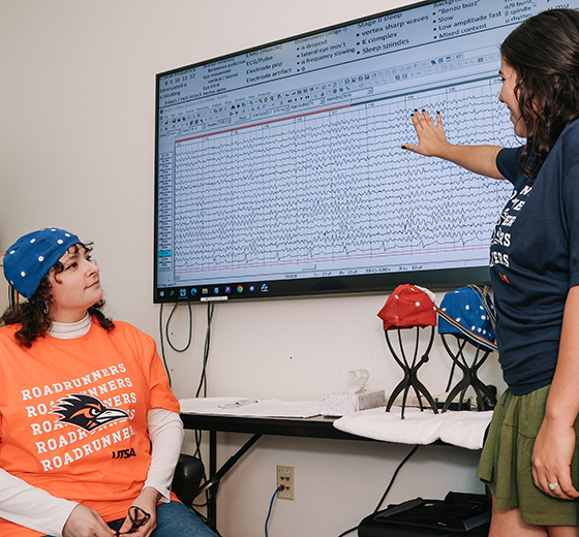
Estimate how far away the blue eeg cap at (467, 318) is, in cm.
165.9
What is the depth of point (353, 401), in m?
1.831
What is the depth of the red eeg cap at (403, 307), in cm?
171.6
